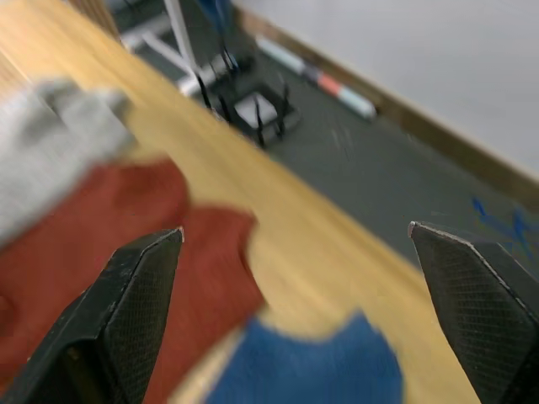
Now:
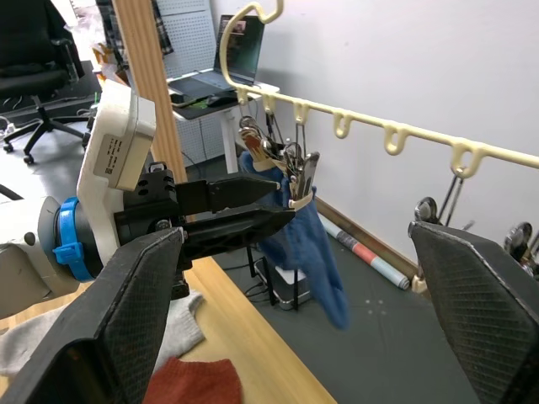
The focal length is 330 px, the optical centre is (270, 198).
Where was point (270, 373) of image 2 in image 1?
[218, 162]
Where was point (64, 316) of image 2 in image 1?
on the gripper
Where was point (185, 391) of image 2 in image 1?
[114, 192]
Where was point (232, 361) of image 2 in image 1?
[171, 157]
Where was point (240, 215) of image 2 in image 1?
moved
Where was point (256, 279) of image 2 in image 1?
hidden
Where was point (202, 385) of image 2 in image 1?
[134, 183]
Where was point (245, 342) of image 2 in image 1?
[185, 136]
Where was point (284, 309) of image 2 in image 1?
hidden
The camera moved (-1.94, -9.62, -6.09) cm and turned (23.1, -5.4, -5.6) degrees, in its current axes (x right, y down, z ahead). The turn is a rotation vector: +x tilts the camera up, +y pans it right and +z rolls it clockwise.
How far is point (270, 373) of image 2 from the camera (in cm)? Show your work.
Same point in image 1: (218, 162)
Lens distortion: small
Corrected for the turn = (218, 162) rotated by (-23.1, 5.4, 5.6) degrees = (246, 294)
Shift in y = 294 - 373 = -79 px
Pixels from centre = 294 - 198 = 96 px
Depth = (focal length * move down - pixels from centre * move ahead) / shift = (330 * (-9.62) - 96 * (-6.09)) / (-79) = (-3174.6 - (-584.64)) / (-79) = -2589.96 / (-79) = 32.8 cm
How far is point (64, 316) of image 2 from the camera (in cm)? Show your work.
Same point in image 1: it moves with the camera, so can't triangulate
Estimated depth: about 6.2 cm
